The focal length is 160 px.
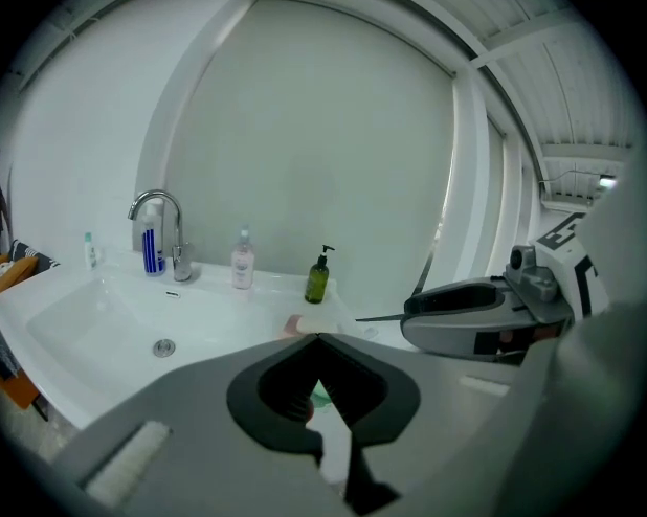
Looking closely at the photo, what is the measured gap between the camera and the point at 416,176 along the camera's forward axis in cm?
79.5

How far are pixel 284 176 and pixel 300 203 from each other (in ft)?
0.443

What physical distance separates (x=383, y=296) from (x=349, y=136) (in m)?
0.929

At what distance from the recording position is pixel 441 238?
94.4cm

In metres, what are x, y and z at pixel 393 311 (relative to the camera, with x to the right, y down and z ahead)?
(0.502, 0.381, 1.059)

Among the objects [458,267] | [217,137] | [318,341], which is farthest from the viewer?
[458,267]

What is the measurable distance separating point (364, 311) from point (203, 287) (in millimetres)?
877

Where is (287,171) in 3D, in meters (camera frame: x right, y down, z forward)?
(-0.149, -0.366, 0.603)

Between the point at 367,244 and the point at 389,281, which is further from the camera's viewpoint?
the point at 389,281

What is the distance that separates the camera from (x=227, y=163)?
0.525m

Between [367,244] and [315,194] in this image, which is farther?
[367,244]

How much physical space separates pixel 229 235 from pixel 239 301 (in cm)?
34.6

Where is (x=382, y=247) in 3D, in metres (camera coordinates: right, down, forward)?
(0.332, -0.062, 0.859)

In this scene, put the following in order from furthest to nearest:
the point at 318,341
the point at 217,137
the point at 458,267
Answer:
the point at 458,267 > the point at 217,137 > the point at 318,341

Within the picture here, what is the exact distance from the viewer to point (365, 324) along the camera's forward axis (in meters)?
0.962

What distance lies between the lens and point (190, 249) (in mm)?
349

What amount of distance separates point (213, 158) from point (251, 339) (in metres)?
0.695

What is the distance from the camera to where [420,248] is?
0.963 m

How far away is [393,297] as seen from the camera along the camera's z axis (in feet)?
3.324

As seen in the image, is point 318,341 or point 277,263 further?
point 277,263

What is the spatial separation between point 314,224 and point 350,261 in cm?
27.0

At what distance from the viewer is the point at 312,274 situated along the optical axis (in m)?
0.472

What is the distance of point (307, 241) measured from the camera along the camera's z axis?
2.353ft
